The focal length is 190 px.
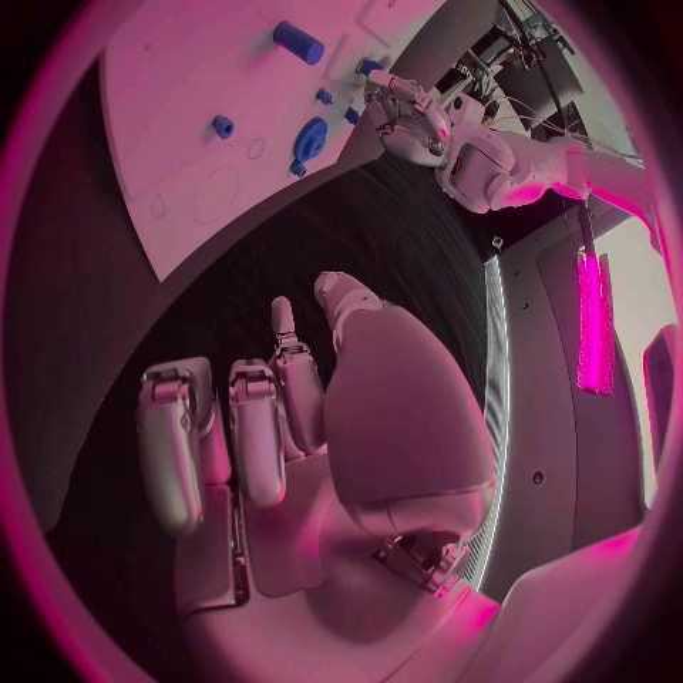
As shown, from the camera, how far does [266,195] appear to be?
25.8cm

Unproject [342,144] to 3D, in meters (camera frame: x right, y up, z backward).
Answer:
(0.011, 0.330, -0.320)

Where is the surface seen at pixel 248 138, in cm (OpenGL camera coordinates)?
(-9.3, 17.0, -14.5)

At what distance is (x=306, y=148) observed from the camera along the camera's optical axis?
22.4 cm

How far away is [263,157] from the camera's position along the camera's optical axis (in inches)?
7.38

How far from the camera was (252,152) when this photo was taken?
0.545ft

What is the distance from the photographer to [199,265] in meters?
0.24

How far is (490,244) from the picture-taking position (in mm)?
2330

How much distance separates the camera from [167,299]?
21.0 centimetres

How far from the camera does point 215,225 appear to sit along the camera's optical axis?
0.669 ft

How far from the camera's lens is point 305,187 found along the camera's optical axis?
1.236ft

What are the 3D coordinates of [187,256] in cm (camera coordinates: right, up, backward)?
(-19.1, 8.6, -19.1)
